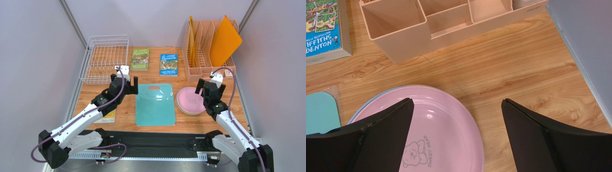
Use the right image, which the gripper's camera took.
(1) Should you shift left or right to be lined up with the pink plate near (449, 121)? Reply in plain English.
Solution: Left, judging by the image.
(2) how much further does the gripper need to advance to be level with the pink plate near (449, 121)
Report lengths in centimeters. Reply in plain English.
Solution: Something like 3.9 cm.
